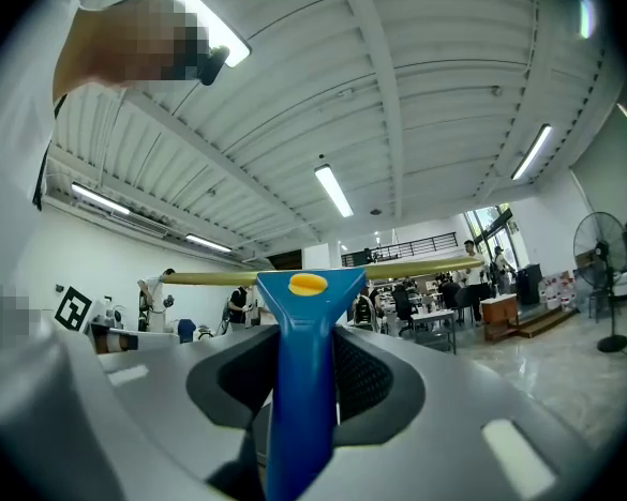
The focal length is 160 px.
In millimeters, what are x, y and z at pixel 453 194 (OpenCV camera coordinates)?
(2860, -1134, 2607)

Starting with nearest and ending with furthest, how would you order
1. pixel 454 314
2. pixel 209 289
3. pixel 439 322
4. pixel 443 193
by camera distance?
pixel 454 314 → pixel 443 193 → pixel 439 322 → pixel 209 289

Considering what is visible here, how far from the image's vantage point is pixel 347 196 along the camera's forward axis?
107.25 inches

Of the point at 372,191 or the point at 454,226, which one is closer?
the point at 372,191

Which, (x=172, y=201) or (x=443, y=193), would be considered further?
(x=443, y=193)

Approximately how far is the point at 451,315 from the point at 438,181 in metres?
2.30

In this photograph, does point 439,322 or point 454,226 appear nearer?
point 439,322

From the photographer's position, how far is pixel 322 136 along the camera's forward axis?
1599mm

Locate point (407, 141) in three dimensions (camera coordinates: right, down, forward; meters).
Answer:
(1.175, -1.342, 1.623)

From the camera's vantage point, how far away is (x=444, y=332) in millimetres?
2496

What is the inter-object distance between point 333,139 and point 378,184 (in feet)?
3.83

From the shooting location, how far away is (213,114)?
3.819 feet

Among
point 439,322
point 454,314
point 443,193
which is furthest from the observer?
point 439,322

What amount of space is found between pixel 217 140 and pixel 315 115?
1.14 metres

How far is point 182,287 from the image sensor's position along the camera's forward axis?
359.0cm

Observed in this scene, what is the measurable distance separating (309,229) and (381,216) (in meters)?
1.66

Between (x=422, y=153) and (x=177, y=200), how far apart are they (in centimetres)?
401.0

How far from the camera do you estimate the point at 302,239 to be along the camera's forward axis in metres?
4.17

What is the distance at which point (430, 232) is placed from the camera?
4.91m

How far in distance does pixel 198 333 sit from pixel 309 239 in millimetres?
3079

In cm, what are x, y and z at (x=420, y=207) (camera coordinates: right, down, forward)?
(233.2, -93.7, 310.5)

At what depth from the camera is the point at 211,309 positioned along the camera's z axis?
4.20 m

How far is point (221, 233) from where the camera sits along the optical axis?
11.332 feet
